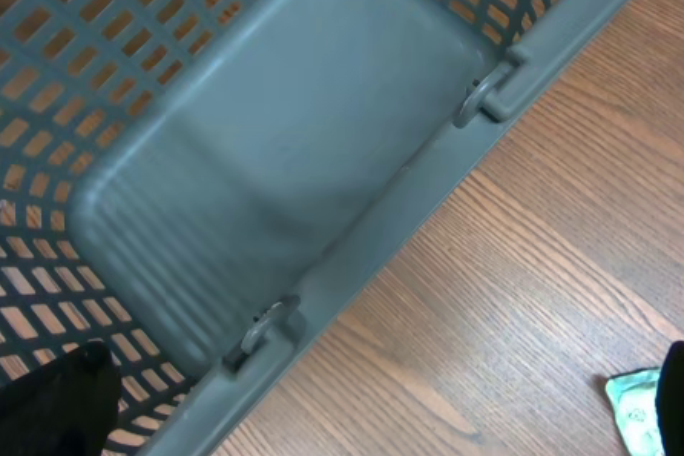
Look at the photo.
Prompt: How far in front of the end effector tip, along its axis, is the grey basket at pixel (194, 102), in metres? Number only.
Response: 0.370

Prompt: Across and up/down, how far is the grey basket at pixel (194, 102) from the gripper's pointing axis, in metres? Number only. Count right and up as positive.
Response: -0.155, -0.048

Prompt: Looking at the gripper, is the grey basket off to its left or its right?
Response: left

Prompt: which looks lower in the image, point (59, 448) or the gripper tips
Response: point (59, 448)

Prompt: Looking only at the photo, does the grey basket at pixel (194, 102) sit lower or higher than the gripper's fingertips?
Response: higher

